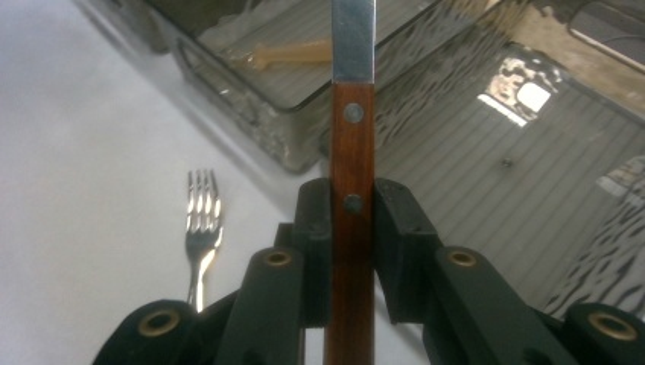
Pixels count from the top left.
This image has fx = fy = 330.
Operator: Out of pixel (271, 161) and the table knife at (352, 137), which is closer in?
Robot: I'd say the table knife at (352, 137).
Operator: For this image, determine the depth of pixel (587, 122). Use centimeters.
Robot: 27.6 cm, roughly.
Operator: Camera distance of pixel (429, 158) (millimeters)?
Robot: 256 mm from the camera.
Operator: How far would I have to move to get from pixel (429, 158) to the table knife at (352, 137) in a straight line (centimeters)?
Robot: They're about 18.9 cm apart.
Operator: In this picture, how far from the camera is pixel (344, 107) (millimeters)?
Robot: Approximately 84 mm.
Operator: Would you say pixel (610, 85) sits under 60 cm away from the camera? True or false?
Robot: true
